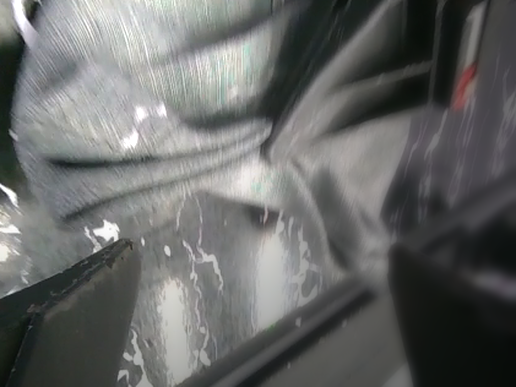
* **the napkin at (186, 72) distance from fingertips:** 8cm.
